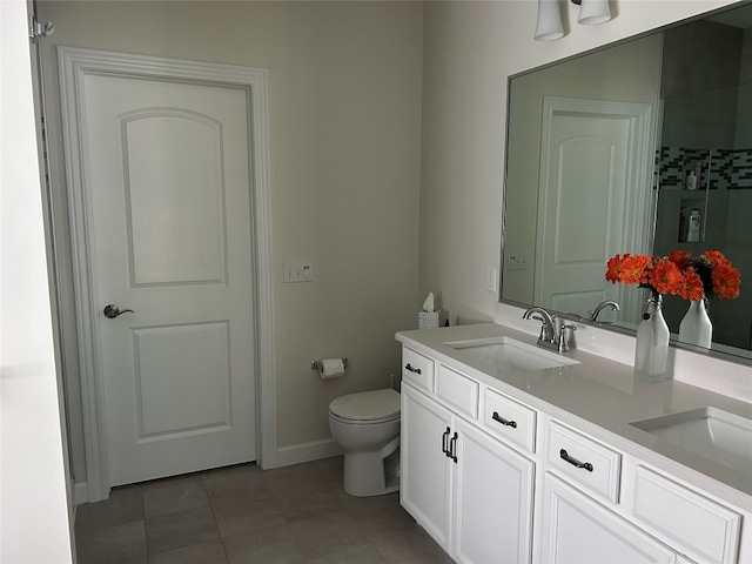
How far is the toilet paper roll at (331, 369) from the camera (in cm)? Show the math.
Edge pixels: (320, 368), (345, 368)
Real size ≈ 14.1 cm
Size in pixels = 345 - 320 = 25 px
Focal length ≈ 560 px
Depth = focal length · real size / size in pixels = 560 · 14.1 / 25 = 315.8 cm
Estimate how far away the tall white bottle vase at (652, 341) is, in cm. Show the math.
Edge pixels: (655, 295), (649, 378)
Real size ≈ 26.4 cm
Size in pixels = √((655 - 649)² + (378 - 295)²) = 83 px
Depth = focal length · real size / size in pixels = 560 · 26.4 / 83 = 178.1 cm
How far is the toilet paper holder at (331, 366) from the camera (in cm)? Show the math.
Edge pixels: (311, 369), (348, 364)
Real size ≈ 21.1 cm
Size in pixels = √((348 - 311)² + (369 - 364)²) = 37 px
Depth = focal length · real size / size in pixels = 560 · 21.1 / 37 = 319.4 cm
